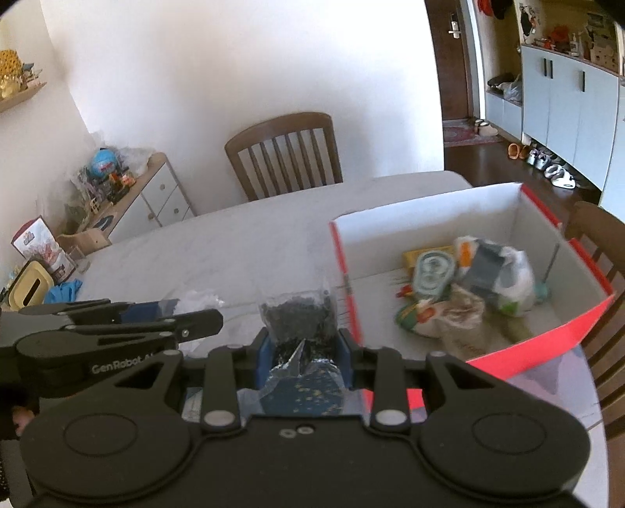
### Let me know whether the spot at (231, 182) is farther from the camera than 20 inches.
yep

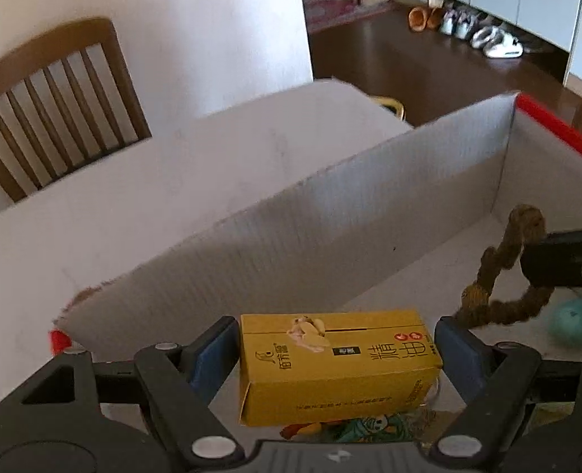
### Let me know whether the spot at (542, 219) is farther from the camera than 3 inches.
yep

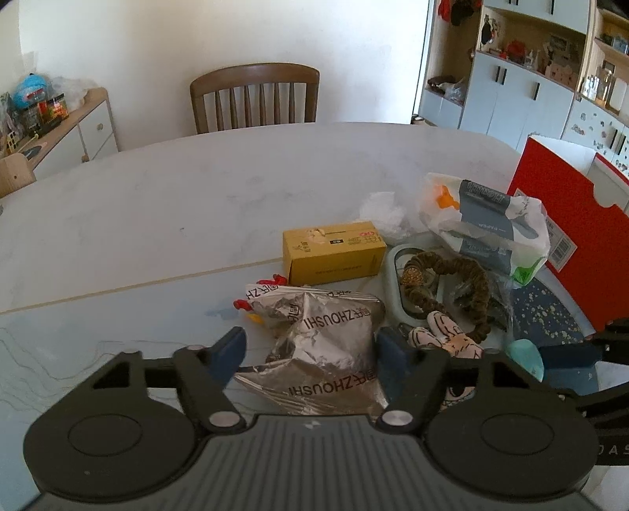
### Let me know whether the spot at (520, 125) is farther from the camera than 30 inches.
yep

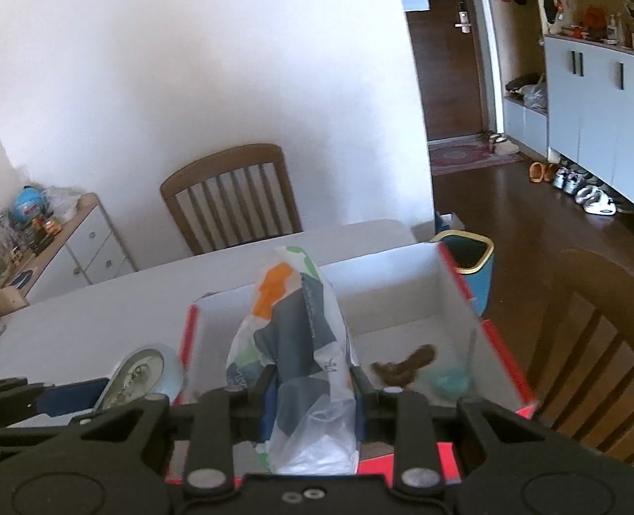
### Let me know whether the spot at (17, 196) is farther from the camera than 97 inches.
nope

